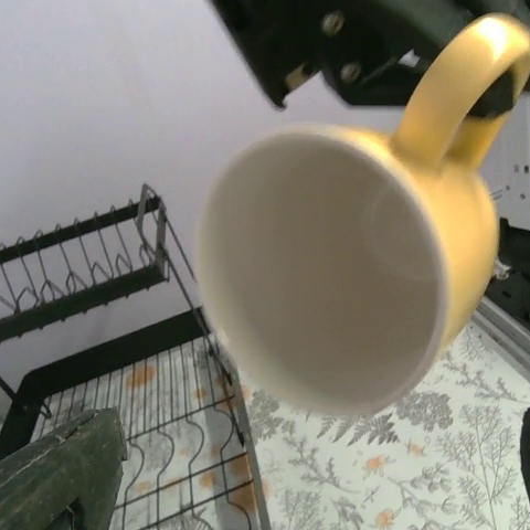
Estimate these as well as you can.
If the only one of the yellow mug @ (348, 236) and the cream handle @ (491, 50) left unmoved is the one nearest the lens, is the yellow mug @ (348, 236) left unmoved? no
From the camera's viewpoint, should the yellow mug @ (348, 236) be moved right or left to close the sideways gap to the cream handle @ (491, 50)? right
Reading the picture like a line of English text, which of the cream handle @ (491, 50) or the yellow mug @ (348, 236) would you reach last? the cream handle
If the items were numbered upward starting from the bottom of the picture, which of the cream handle @ (491, 50) or the yellow mug @ (348, 236) gets the larger number? the cream handle
If a waterline drawn on the image rose steadily from its bottom edge, which of the yellow mug @ (348, 236) or the cream handle @ (491, 50) would it reach first? the yellow mug
